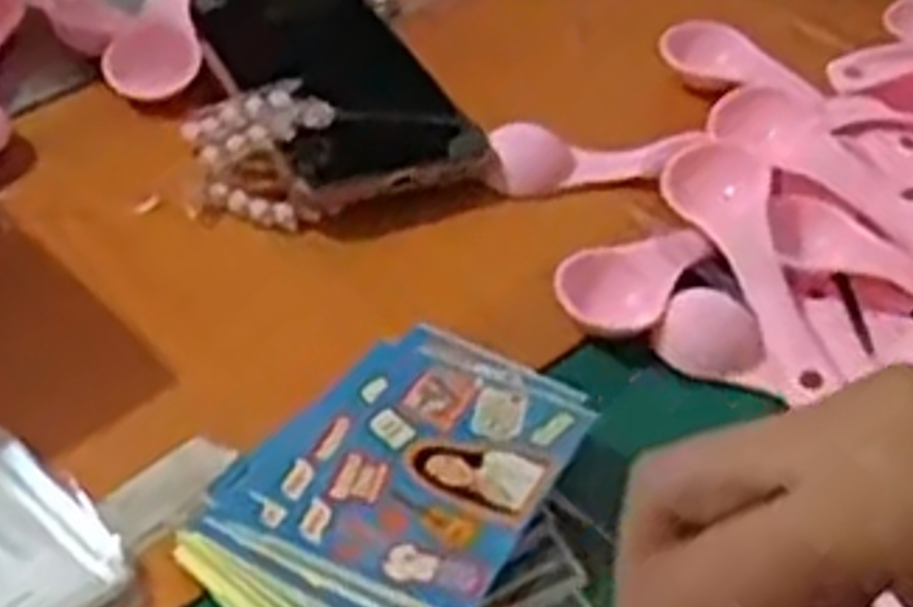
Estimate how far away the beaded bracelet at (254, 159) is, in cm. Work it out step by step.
Edges: (183, 124), (331, 124)
Real size ≈ 5.3 cm
Size in the image = 331 - 183 = 148 px
Focal length ≈ 1650 px
Distance from the camera = focal length * real size / size in the image = 1650 * 5.3 / 148 = 59.1 cm
